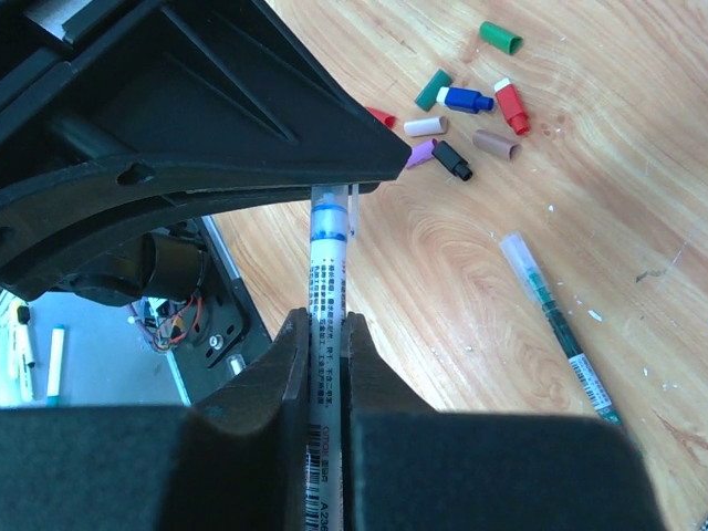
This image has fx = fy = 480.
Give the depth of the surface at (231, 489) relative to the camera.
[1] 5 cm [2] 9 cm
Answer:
1
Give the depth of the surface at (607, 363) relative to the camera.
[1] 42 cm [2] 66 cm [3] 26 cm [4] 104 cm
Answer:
3
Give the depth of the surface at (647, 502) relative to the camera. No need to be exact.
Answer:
3 cm.
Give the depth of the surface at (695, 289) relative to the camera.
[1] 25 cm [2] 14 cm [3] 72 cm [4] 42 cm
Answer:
1
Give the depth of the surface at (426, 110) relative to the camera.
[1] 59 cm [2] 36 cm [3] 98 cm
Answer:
2
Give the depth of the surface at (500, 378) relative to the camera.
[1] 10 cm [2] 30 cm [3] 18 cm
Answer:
2
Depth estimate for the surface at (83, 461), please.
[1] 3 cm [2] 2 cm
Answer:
1
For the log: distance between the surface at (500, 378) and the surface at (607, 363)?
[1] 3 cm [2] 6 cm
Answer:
2
